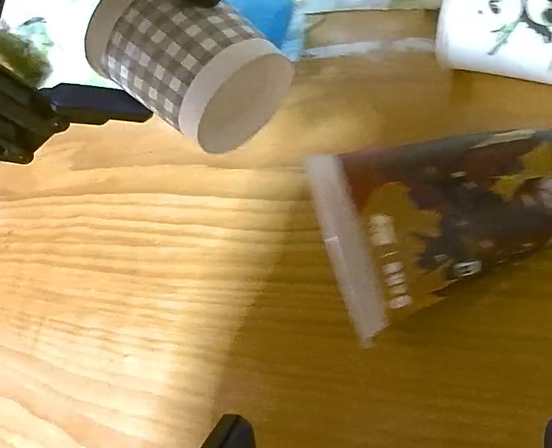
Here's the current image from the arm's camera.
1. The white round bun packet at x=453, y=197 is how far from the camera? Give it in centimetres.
I'd need a view that shows the white round bun packet, and this one doesn't.
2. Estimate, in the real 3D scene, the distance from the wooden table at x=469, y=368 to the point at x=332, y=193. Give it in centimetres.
10.5 centimeters
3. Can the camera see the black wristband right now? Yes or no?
no
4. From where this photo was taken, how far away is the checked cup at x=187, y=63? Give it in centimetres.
16.9 centimeters
